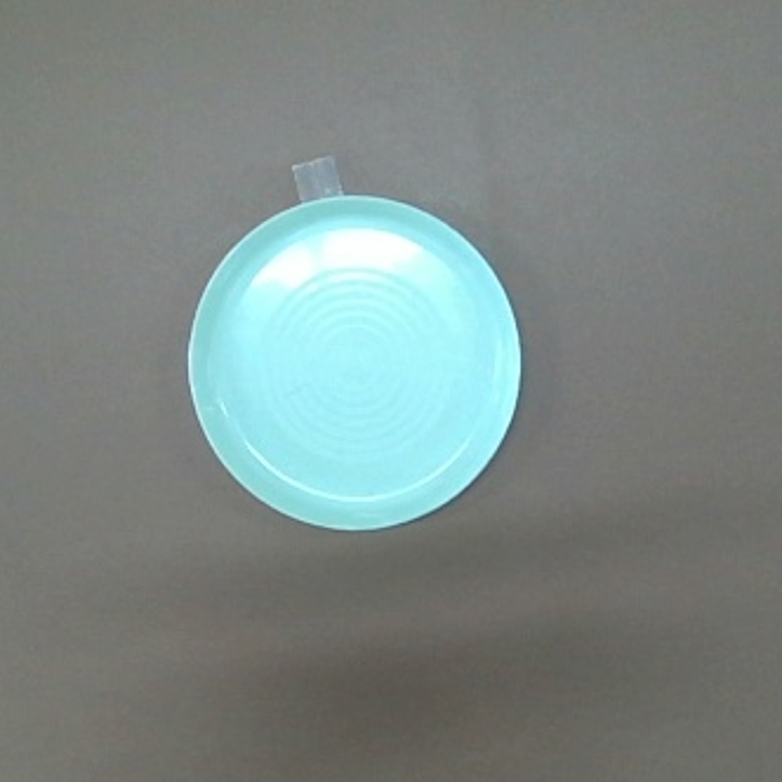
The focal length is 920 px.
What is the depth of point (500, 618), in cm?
53.4
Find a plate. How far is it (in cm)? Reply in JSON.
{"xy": [352, 352], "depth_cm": 51.5}
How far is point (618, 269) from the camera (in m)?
0.503
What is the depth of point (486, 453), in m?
0.518
